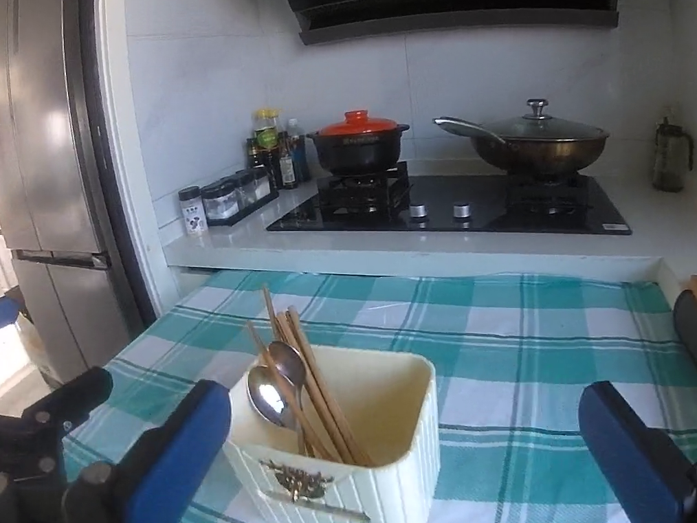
What is the camera-frame offset (left/right, up/down, forward/back) of the cream utensil holder located at (355, 476) relative to the wok located at (541, 146)? Answer in mm.
Answer:
Left 297 mm, down 356 mm, back 517 mm.
If the cream utensil holder located at (355, 476) were slid to the red-lidded pot located at (359, 146), which way would it move in the image, down or up?
Answer:
Up.
if the fingers only open to 100 mm, is the red-lidded pot located at (359, 146) narrow enough for them?
Answer:
No.
Is the wok sitting left or right of the red-lidded pot located at (359, 146) in the photo?
Answer:
Right.
With respect to the camera, is the red-lidded pot located at (359, 146) moved farther or closer when it's brought to the cream utensil holder located at (355, 476)?
Answer:
Closer.
